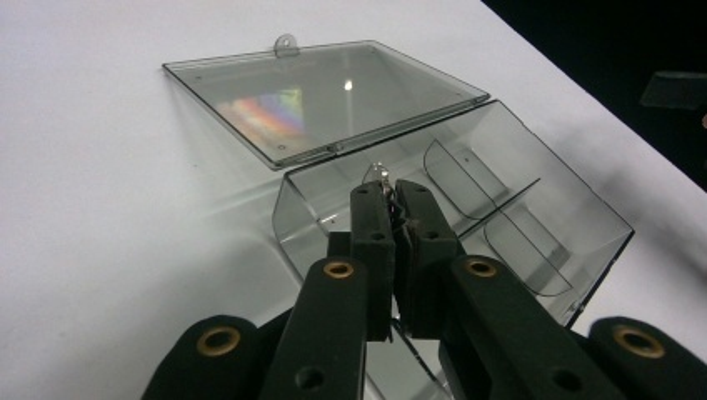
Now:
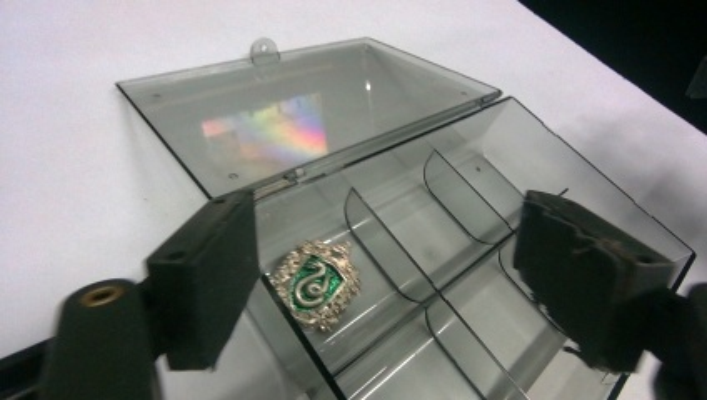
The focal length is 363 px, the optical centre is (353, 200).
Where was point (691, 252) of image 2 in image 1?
[631, 230]
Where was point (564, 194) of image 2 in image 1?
[536, 182]
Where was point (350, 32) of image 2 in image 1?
[357, 33]
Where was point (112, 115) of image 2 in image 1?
[160, 93]
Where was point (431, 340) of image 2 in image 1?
hidden
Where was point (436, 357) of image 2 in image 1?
hidden
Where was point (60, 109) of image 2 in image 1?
[115, 84]
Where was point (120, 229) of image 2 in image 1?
[178, 189]
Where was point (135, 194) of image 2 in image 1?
[187, 161]
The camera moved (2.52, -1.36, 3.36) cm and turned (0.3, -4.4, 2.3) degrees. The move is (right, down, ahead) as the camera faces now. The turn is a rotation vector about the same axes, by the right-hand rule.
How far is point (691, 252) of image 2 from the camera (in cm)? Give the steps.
In image 1: (631, 230)
Lens distortion: small
Corrected for the turn = (631, 230) rotated by (-0.3, 4.4, -2.3) degrees = (679, 221)
Shift in y = 221 - 252 = -31 px
Pixels from centre = 221 - 200 = 21 px
Depth = (focal length * move down - pixels from centre * move ahead) / shift = (363 * (-1.36) - 21 * 3.36) / (-31) = (-493.68 - 70.56) / (-31) = -564.24 / (-31) = 18.2 cm
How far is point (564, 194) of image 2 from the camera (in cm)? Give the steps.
In image 1: (536, 182)
Lens distortion: small
Corrected for the turn = (536, 182) rotated by (-0.3, 4.4, -2.3) degrees = (571, 175)
Shift in y = 175 - 194 = -19 px
Pixels from centre = 175 - 200 = -25 px
Depth = (focal length * move down - pixels from centre * move ahead) / shift = (363 * (-1.36) - (-25) * 3.36) / (-19) = (-493.68 - (-84)) / (-19) = -409.68 / (-19) = 21.6 cm
